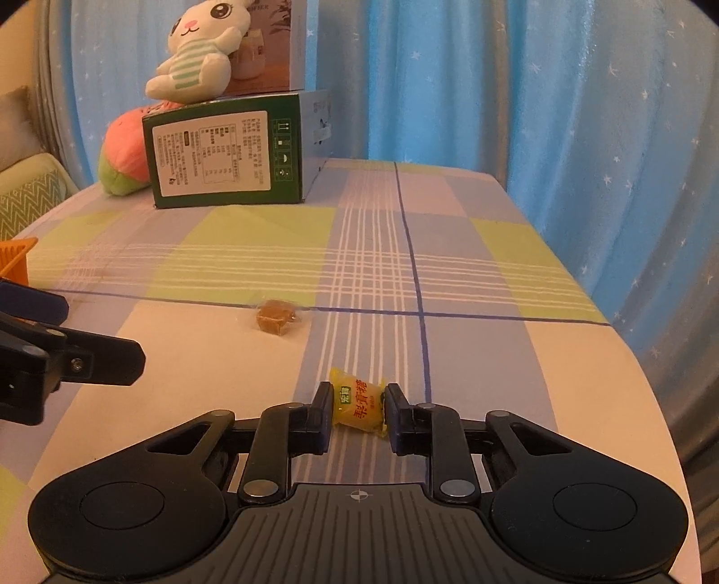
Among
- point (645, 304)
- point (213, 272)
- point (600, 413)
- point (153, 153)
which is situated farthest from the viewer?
point (645, 304)

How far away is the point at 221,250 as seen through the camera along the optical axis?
0.941 ft

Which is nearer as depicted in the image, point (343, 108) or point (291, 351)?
point (291, 351)

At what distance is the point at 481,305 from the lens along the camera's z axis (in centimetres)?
23.7

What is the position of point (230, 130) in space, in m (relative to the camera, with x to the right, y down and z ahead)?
(-0.142, -0.199, 0.314)

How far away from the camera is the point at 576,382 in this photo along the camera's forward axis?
0.597ft

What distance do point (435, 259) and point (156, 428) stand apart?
24.5 cm

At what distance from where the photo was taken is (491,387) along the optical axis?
7.15 inches

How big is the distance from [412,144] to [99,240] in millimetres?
585

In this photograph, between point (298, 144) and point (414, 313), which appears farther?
point (298, 144)

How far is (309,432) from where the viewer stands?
0.09 meters

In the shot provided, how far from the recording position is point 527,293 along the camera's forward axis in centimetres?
25.2

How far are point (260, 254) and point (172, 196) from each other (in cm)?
19.1

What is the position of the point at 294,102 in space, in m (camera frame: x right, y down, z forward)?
(-0.067, -0.216, 0.297)

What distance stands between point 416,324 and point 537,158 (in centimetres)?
52.8

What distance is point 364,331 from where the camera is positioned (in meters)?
0.21

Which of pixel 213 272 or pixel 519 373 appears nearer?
pixel 519 373

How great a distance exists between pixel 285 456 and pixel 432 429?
0.04 m

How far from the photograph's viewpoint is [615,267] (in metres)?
0.57

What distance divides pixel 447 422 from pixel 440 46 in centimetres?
67.9

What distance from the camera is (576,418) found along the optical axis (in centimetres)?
16.1

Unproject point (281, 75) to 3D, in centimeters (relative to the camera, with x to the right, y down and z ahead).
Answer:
(-11.0, -33.4, 38.4)

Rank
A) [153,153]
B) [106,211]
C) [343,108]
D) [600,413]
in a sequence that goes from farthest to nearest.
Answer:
[343,108], [106,211], [153,153], [600,413]
